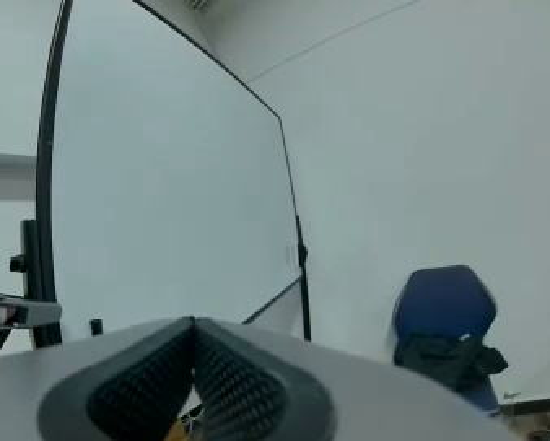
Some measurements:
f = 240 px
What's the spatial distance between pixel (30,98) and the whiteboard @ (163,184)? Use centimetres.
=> 82.6
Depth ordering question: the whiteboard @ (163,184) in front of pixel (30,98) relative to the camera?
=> yes
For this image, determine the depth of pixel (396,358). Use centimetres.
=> 107.8
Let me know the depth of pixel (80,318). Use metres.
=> 0.269
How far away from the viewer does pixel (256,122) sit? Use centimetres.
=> 102.8
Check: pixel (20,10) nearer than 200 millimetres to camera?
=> no
